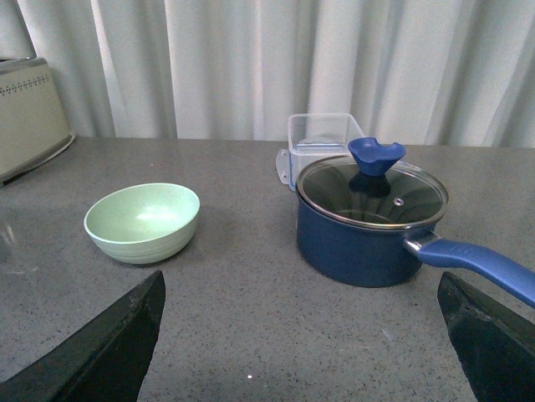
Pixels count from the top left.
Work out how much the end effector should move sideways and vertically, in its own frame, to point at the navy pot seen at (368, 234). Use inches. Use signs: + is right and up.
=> [3.5, -4.7]
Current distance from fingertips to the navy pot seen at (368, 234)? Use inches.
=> 9.6
